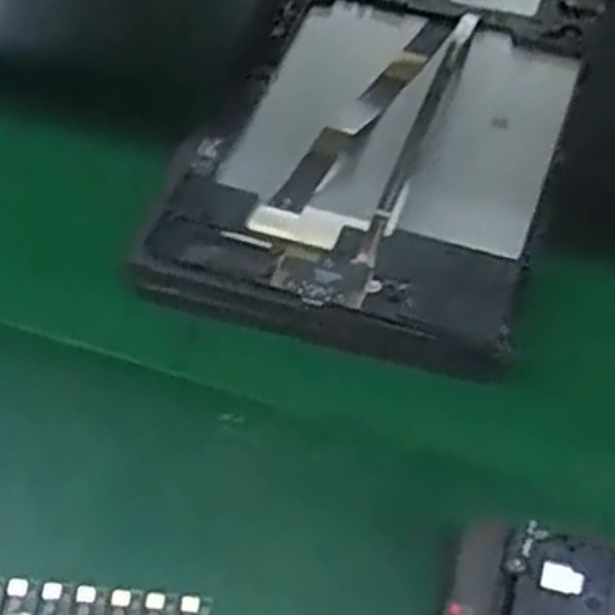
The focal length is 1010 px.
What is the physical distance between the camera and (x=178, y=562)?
34.1 centimetres

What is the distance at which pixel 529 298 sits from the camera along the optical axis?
39.1cm

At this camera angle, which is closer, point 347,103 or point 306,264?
point 306,264

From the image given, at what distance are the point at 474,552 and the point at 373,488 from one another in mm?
43

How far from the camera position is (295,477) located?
35.5 cm

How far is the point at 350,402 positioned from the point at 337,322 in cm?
3.2

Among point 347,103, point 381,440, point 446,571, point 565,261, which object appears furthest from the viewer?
point 347,103

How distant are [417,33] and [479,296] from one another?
0.519 ft

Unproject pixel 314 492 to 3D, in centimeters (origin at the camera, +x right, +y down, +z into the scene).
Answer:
(0.3, 6.5, 35.0)

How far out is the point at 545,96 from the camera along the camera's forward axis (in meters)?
0.455

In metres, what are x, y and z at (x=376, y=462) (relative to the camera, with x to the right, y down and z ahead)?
(0.025, 0.055, 0.356)

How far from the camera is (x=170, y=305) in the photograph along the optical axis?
1.324ft

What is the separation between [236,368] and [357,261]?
0.063 metres

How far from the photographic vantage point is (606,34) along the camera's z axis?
19.09 inches

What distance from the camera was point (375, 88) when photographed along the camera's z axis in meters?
0.462

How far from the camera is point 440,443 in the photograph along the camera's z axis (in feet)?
1.179

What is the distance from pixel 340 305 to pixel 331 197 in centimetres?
6.0

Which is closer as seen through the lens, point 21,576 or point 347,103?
point 21,576

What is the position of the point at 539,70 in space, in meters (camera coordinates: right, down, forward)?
(0.105, -0.107, 0.467)

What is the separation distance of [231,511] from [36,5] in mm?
432

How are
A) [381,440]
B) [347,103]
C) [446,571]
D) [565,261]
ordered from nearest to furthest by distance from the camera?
[446,571] < [381,440] < [565,261] < [347,103]

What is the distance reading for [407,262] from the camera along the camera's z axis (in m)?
0.395
